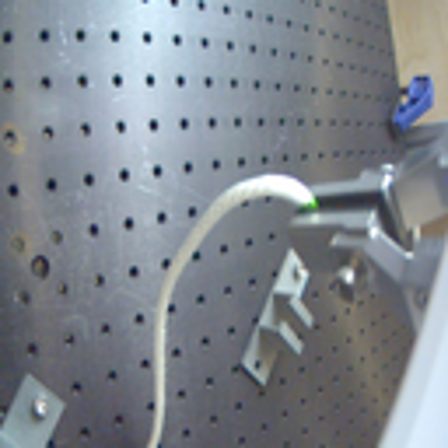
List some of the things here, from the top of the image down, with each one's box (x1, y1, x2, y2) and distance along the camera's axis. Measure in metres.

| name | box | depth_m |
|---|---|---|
| blue clamp | [392, 77, 434, 133] | 0.449 |
| metal bracket | [242, 248, 315, 385] | 0.287 |
| metal bracket | [0, 374, 63, 448] | 0.192 |

